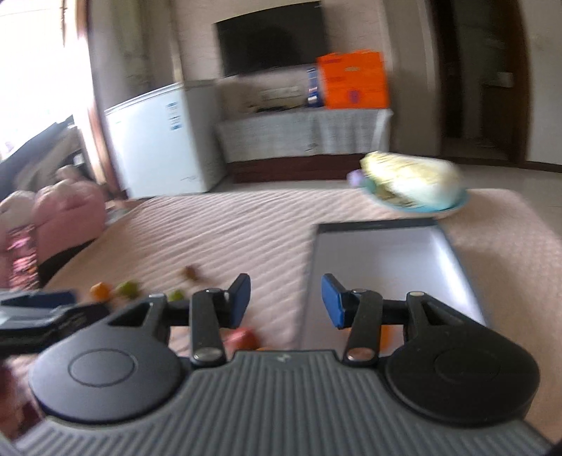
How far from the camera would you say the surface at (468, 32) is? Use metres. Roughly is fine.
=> I'd say 1.96 m.
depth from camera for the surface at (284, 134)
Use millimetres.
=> 1735 mm or so.
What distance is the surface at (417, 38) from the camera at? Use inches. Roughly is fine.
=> Close to 58 in.
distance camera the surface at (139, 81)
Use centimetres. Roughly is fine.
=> Close to 201 cm.
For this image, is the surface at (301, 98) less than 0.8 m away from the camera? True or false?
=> False
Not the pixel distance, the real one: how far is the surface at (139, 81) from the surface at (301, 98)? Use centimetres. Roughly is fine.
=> It's about 160 cm.
